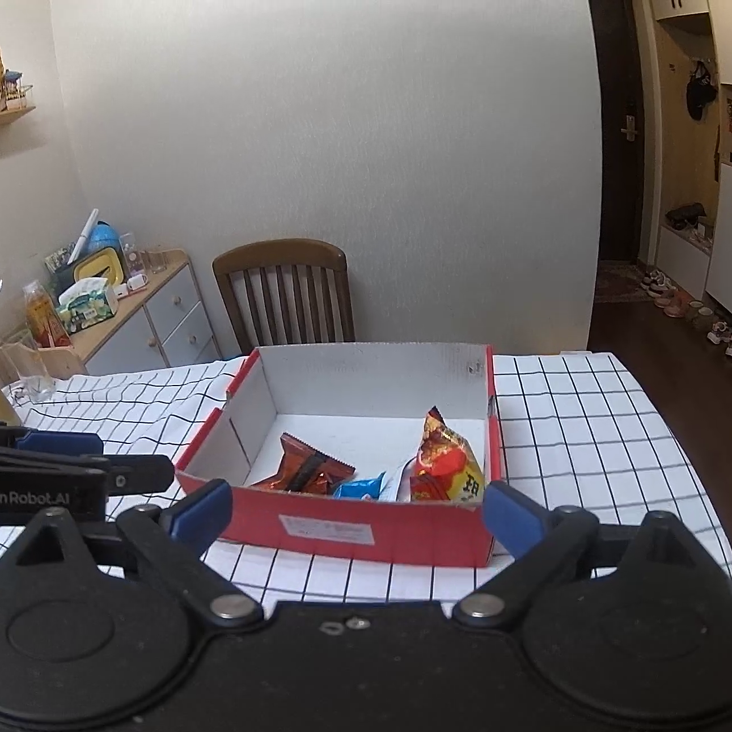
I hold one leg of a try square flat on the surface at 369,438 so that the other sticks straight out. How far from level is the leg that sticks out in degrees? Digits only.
89
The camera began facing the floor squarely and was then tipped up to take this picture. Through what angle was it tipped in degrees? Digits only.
55
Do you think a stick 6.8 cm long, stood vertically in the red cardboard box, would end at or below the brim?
Yes.
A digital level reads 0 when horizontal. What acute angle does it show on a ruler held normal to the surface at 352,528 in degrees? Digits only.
2
